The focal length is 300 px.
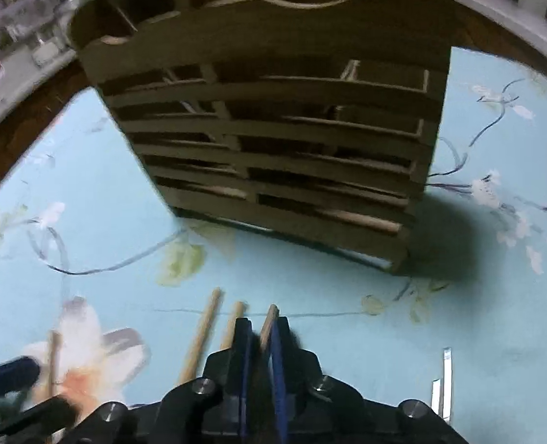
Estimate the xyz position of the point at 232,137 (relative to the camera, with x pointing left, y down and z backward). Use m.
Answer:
(0.016, -0.033, -0.113)

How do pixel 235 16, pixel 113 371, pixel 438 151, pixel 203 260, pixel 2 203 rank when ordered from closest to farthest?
pixel 235 16, pixel 113 371, pixel 203 260, pixel 438 151, pixel 2 203

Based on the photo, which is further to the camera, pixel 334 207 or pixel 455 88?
pixel 455 88

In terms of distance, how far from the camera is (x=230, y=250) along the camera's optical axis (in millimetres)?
158

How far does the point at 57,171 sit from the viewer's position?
271 millimetres

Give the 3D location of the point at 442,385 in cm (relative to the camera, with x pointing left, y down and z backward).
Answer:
(-7.0, 6.4, -9.5)

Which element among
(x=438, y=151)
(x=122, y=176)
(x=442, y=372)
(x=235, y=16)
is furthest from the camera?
(x=122, y=176)

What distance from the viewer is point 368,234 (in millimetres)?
124

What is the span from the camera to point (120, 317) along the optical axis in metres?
0.14

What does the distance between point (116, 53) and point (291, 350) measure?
0.13 meters

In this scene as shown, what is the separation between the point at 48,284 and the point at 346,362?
196 mm

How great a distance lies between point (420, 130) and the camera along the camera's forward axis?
7.8 cm

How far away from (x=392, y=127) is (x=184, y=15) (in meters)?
0.07

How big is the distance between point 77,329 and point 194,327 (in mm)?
78

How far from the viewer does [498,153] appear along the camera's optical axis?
0.17 meters

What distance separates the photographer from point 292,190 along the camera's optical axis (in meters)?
0.12

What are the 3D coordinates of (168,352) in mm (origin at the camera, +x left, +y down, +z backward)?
(49, 60, -125)

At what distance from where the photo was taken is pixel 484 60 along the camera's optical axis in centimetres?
28.9

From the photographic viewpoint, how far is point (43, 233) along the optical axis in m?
0.20

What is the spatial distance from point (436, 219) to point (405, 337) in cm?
6.9

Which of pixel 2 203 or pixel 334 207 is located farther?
pixel 2 203

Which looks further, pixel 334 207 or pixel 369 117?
pixel 334 207

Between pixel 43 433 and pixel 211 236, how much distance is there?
141 millimetres
